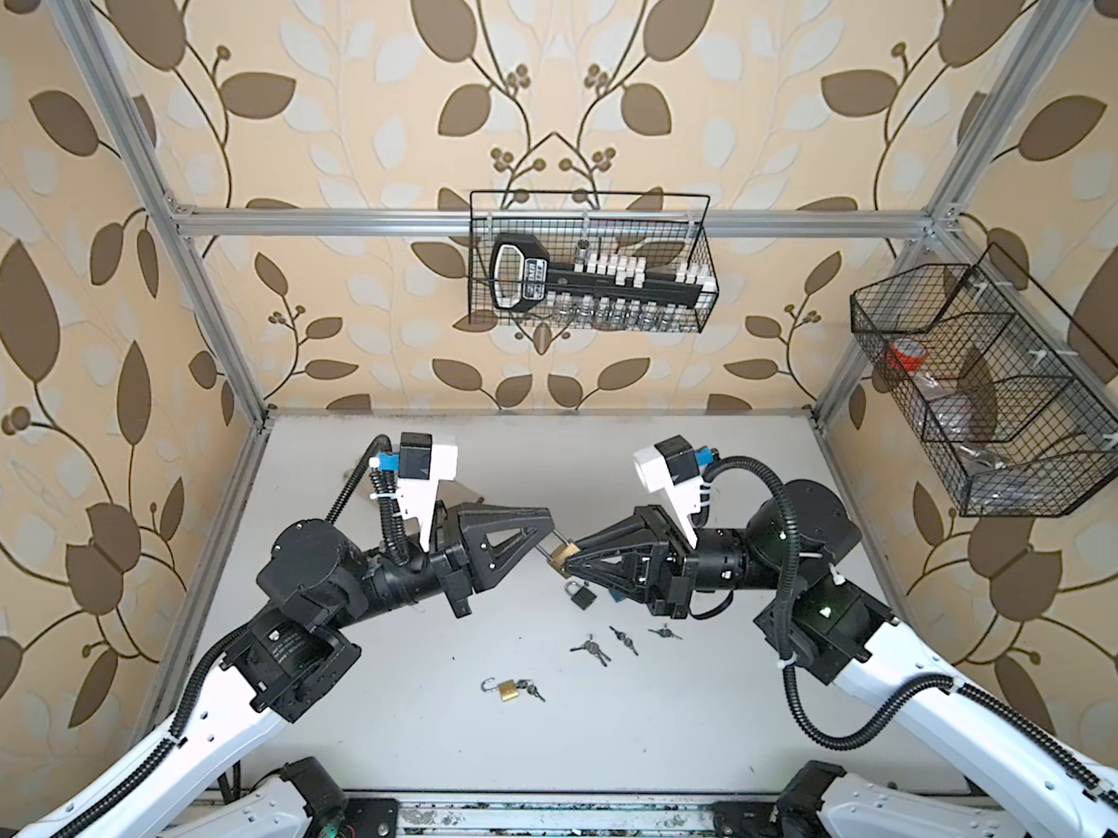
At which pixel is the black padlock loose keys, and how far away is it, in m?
(590, 644), 0.909 m
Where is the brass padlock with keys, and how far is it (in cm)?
(506, 690), 86.2 cm
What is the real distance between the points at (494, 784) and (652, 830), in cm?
21.0
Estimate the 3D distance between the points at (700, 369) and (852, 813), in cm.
81.0
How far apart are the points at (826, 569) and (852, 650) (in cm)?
7.5
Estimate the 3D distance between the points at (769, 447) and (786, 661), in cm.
77.3
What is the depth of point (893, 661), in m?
0.471
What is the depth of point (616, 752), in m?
0.822
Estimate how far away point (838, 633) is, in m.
0.491
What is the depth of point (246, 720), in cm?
44.6
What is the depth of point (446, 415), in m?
1.228
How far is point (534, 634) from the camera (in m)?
0.923
